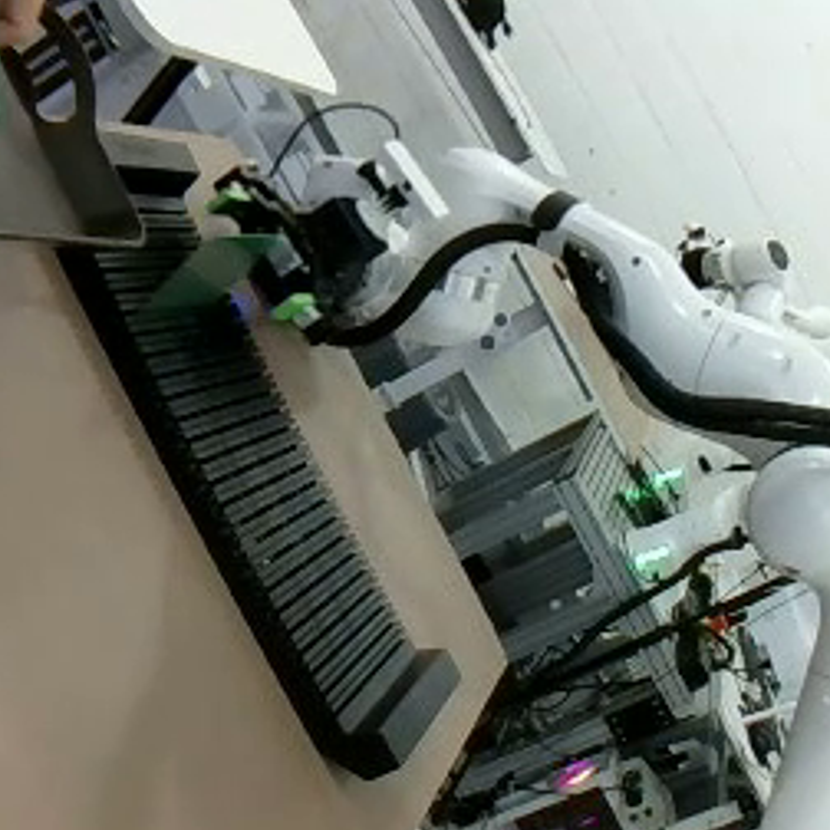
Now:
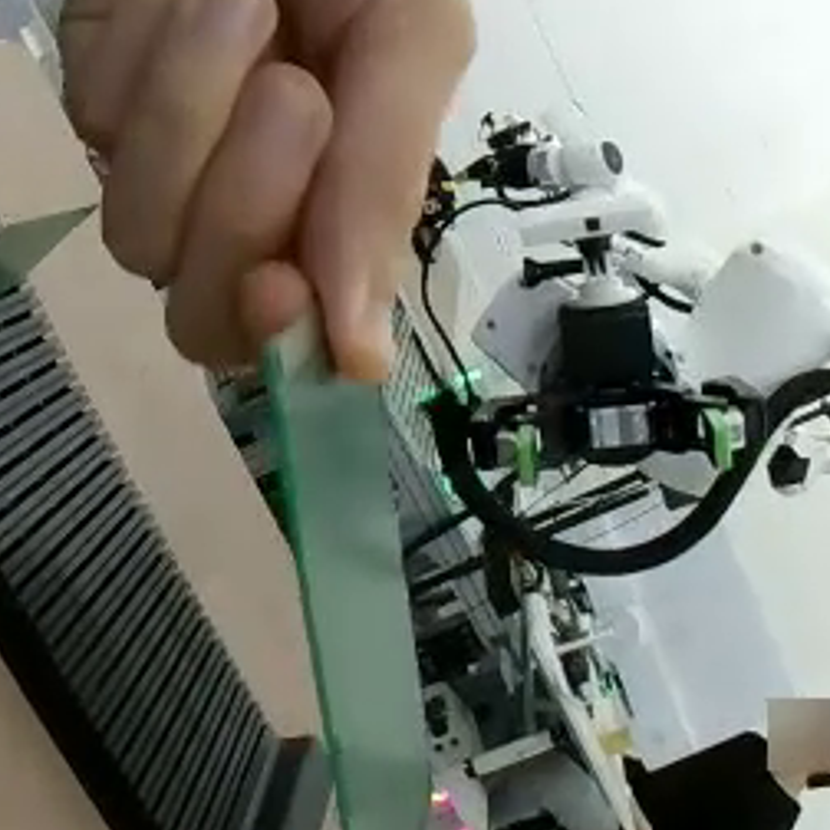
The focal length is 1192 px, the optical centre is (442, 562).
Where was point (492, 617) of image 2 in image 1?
[681, 688]
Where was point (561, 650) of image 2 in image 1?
[747, 720]
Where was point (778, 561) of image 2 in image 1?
out of view
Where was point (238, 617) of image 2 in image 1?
[396, 570]
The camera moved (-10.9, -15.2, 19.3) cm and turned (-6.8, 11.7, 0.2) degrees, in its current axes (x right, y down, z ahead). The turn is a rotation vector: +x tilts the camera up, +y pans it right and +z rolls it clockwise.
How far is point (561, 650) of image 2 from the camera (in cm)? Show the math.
In image 1: (747, 720)
Lens distortion: too large to triangulate
Depth by eye ≈ 265.9 cm
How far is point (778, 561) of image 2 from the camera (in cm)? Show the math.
In image 1: out of view, so can't triangulate
Depth by eye ≈ 457.2 cm
